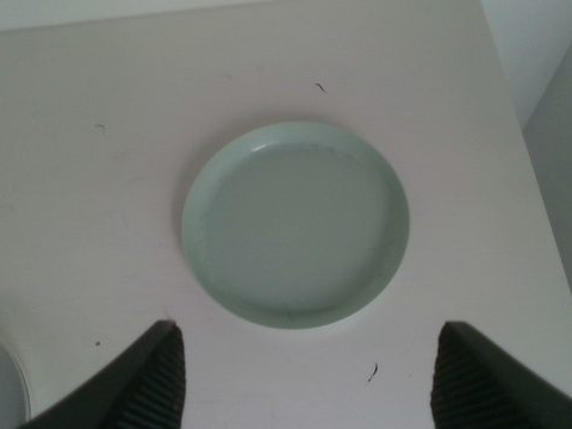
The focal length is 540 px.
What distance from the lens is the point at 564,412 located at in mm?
80

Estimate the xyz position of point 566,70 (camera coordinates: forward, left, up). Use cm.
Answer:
(70.9, -36.5, 18.7)

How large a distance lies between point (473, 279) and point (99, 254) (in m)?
0.314

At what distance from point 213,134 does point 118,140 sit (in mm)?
92

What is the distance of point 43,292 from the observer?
0.458m

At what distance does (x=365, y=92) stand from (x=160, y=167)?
8.13 inches

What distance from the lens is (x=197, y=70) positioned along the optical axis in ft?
1.785

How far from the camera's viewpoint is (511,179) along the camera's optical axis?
1.523 feet

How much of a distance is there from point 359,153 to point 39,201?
29.4 centimetres

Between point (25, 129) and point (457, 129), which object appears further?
point (25, 129)

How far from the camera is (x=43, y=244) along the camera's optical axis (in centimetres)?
47.6

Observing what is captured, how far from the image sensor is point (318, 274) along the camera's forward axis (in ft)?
1.449

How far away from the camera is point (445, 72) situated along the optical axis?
1.701ft

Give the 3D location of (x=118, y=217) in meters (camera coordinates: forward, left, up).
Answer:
(0.482, 0.150, -0.003)

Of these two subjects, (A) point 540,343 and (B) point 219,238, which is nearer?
(A) point 540,343

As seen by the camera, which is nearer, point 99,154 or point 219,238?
point 219,238

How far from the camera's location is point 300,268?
44.5 cm

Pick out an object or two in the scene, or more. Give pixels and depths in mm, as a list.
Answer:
- mint green bowl (296, 223): 462 mm
